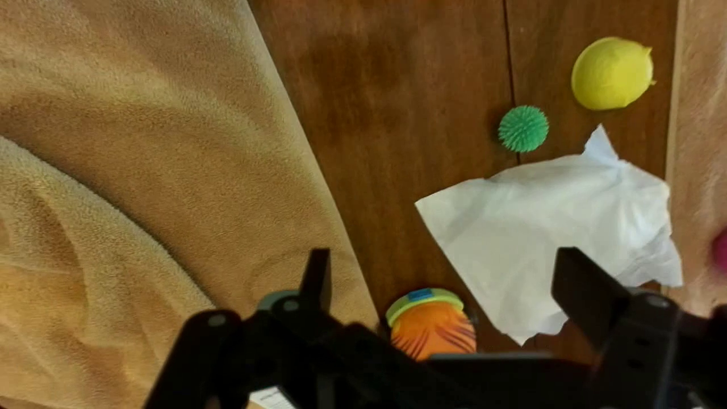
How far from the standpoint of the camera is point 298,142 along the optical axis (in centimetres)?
35.0

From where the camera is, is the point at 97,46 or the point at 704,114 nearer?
the point at 97,46

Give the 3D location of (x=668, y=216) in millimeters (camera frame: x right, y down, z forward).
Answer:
(271, 8, 374)

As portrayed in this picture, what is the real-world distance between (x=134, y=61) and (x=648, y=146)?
44.4cm

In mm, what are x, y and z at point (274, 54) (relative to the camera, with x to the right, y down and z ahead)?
(-73, -122, 330)

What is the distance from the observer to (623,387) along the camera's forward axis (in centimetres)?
7.6

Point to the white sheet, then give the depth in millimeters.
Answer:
(529, 221), 377 millimeters

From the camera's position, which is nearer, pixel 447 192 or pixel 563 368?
pixel 563 368

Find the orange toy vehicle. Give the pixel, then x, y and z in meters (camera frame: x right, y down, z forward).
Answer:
(431,332), at (0.056, 0.108, 0.363)

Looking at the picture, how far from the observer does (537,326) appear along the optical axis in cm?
41.9

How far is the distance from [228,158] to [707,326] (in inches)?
12.64

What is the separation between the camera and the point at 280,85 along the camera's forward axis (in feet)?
1.101

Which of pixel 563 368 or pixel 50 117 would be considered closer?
pixel 563 368

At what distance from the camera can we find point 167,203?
0.355 meters

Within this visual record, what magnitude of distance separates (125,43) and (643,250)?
1.509 ft

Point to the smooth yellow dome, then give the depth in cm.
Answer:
(612, 74), 33.7 cm

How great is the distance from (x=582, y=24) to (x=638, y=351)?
33.7 cm

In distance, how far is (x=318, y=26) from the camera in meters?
0.326

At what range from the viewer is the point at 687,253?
1.389 feet

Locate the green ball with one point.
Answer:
[523,129]

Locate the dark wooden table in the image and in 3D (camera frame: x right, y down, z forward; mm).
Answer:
(364, 113), at (-2, -80, 352)

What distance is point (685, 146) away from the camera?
0.386m
